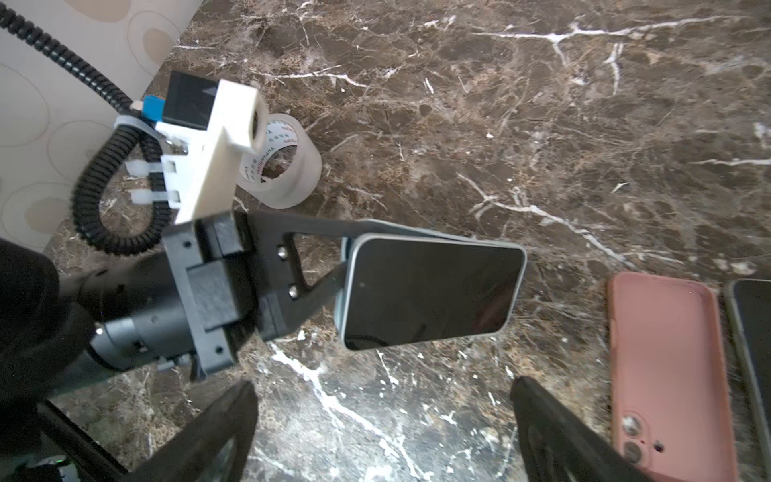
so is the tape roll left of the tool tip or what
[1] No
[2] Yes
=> 2
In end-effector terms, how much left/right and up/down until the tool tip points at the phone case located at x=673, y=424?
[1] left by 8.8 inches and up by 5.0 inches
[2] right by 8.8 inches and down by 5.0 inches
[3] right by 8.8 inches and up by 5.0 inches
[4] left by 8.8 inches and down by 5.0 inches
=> 2
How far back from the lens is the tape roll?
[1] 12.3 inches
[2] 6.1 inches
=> 1
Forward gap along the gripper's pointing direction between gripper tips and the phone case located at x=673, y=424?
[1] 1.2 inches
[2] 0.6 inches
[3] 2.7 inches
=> 3
